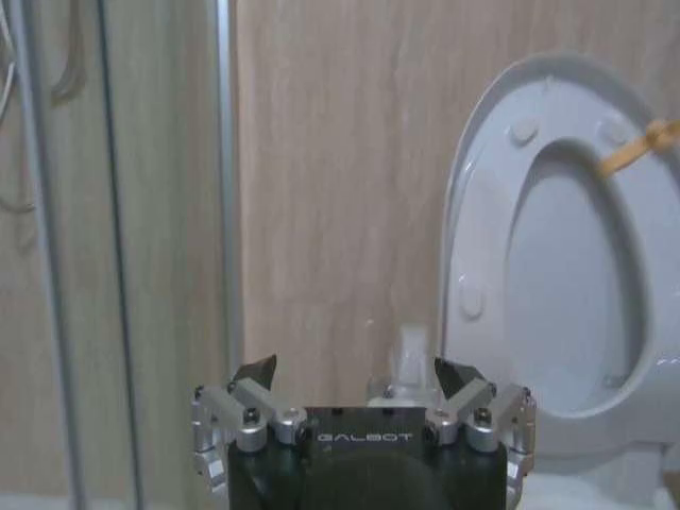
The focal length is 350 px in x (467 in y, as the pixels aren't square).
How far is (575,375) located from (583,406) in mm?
36

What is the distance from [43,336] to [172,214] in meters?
0.43

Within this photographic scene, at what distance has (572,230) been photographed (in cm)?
52.2

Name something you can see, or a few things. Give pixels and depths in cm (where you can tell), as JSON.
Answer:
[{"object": "raised lid", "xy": [562, 244], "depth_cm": 52.5}, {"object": "glass shower door", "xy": [117, 244]}]

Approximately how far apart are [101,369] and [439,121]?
2.955ft

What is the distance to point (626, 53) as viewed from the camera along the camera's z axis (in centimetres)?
72.6

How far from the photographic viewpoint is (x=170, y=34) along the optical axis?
719 mm

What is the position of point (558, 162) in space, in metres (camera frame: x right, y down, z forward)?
(0.318, -0.111, 0.510)

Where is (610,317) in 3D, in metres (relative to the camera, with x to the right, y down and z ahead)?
(0.406, 0.064, 0.523)

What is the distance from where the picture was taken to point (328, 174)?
30.86 inches

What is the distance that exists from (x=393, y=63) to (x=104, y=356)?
0.84 metres

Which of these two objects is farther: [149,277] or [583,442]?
[149,277]

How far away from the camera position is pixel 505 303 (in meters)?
0.47

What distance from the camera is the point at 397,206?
787 millimetres

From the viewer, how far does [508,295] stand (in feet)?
1.73

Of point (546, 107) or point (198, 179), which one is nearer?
point (546, 107)

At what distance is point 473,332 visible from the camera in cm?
46.9

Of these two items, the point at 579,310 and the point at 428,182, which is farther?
the point at 428,182
